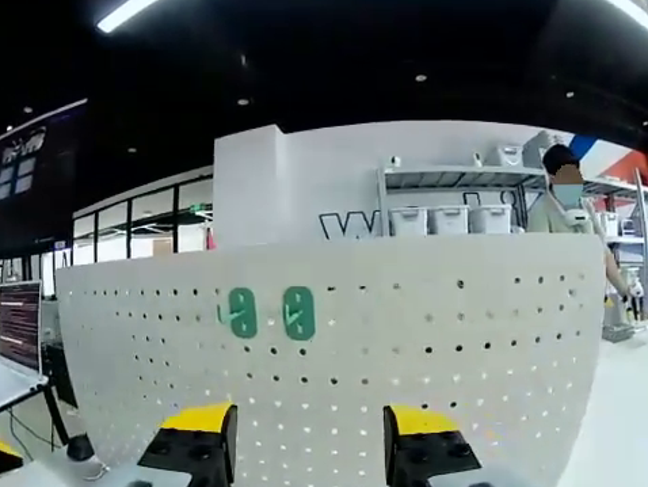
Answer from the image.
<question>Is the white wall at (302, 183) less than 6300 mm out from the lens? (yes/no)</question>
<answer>Yes</answer>
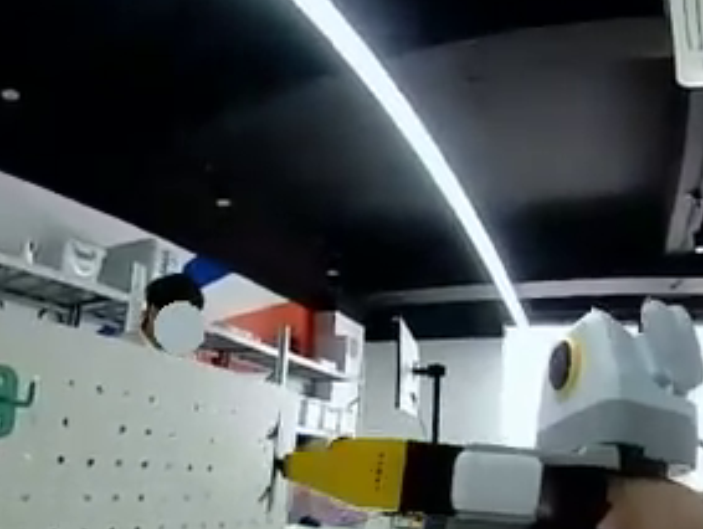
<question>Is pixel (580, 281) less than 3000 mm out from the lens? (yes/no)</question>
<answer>No</answer>
